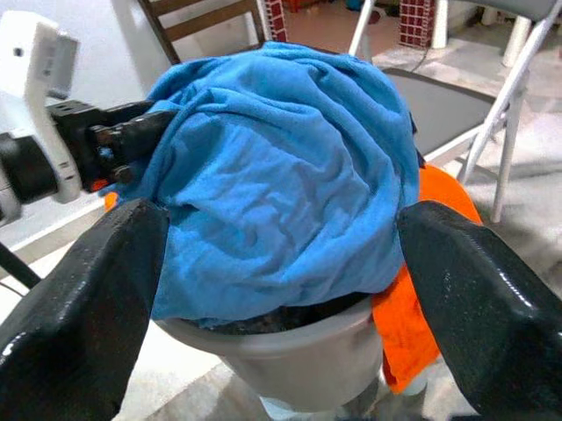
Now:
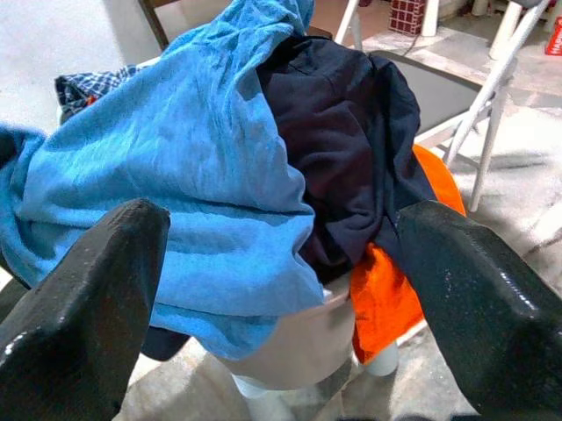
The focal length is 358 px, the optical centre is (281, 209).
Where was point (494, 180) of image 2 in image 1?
[516, 189]
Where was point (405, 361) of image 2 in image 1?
[434, 380]
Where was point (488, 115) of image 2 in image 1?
[504, 126]
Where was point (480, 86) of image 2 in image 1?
[494, 98]
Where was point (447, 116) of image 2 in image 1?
[462, 130]
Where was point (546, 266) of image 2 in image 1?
out of view
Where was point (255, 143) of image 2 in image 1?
[276, 176]
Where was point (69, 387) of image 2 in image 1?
on the gripper
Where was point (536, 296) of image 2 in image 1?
on the gripper
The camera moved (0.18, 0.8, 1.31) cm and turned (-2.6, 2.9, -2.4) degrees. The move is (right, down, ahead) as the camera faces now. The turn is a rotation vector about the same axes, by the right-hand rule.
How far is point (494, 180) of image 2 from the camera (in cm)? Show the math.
Match in image 1: (516, 189)
Lens distortion: small
Corrected for the turn = (516, 189) rotated by (2.6, -2.9, 2.4) degrees = (492, 183)
Shift in y = 183 − 180 = 3 px, too small to triangulate
Depth by eye ≈ 113.0 cm
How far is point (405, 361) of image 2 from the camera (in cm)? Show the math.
Match in image 1: (434, 380)
Lens distortion: small
Corrected for the turn = (434, 380) rotated by (2.6, -2.9, 2.4) degrees = (404, 363)
Shift in y = 363 − 361 = 2 px, too small to triangulate
Depth by eye ≈ 75.9 cm
